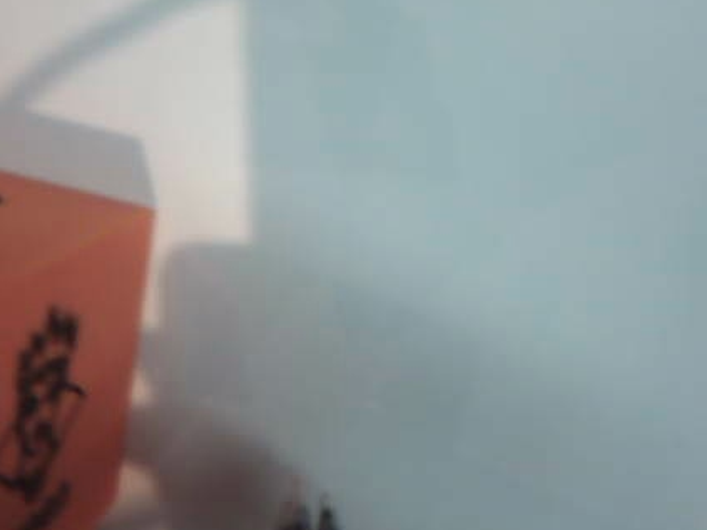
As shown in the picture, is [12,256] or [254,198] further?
[254,198]

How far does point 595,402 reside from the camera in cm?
11.5

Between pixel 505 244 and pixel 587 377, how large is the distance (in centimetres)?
2.4

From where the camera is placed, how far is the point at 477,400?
11.8cm

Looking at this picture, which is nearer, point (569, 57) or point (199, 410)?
point (569, 57)

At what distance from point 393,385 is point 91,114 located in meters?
0.062

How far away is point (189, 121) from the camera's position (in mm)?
113

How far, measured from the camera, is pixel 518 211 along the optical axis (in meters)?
0.109

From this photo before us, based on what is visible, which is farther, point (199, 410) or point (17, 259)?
point (199, 410)

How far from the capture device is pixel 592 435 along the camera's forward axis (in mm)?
117

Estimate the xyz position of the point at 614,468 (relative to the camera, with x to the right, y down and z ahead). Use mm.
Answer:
(40, 31, 118)

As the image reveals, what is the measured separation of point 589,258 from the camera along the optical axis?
0.109m

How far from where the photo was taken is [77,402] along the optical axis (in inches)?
4.17

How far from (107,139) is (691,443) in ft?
0.326

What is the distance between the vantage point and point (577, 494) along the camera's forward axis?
120 mm

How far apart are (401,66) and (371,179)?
1.7 cm

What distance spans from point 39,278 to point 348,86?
0.159 ft

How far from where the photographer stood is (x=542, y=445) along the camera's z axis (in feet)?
0.389

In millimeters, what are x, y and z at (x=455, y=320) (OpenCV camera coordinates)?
(16, 8, 115)

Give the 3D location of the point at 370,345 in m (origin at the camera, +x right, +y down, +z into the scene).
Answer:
(0.003, 0.012, 0.119)

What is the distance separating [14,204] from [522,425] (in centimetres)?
8.1
